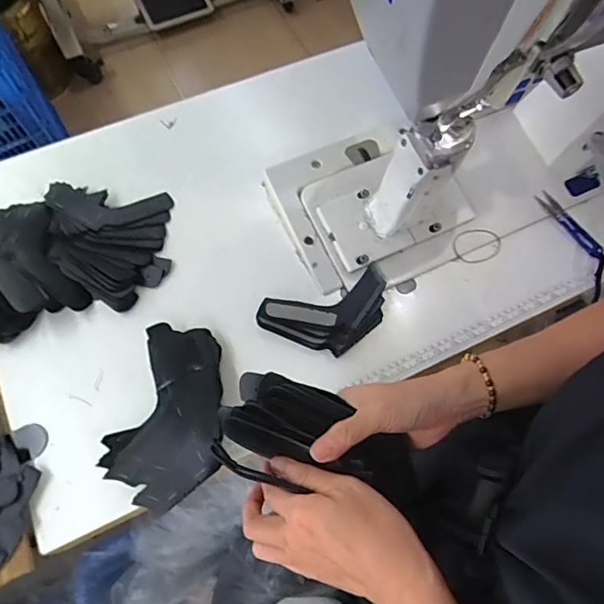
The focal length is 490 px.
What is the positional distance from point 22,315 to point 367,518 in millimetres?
527

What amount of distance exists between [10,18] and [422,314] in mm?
2100

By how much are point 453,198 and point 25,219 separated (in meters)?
0.588

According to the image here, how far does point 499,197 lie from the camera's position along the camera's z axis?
0.708 meters

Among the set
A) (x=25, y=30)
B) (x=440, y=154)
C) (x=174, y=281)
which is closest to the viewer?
(x=440, y=154)

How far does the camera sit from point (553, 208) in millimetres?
710

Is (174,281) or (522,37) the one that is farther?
(174,281)

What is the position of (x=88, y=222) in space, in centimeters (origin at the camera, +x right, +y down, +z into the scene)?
(-28.6, -10.6, 67.4)

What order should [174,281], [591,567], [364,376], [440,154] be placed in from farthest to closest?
1. [174,281]
2. [364,376]
3. [440,154]
4. [591,567]

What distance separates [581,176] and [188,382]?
64.4 cm

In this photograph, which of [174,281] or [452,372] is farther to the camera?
[174,281]

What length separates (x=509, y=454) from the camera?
0.363m

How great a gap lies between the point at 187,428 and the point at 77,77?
7.251 ft

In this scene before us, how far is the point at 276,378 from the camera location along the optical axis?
1.260ft

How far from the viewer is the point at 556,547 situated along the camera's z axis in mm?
233

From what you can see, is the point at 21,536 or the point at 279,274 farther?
the point at 279,274

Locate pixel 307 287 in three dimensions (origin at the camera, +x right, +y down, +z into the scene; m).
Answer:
(0.009, -0.020, 0.663)

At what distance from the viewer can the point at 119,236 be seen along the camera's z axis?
2.216 ft

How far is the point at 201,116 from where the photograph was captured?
2.687 feet

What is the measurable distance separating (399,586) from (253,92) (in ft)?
2.574

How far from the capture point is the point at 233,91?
840 mm

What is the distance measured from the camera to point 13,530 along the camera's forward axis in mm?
545

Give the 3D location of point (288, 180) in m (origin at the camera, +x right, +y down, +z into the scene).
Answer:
(-0.019, -0.175, 0.708)
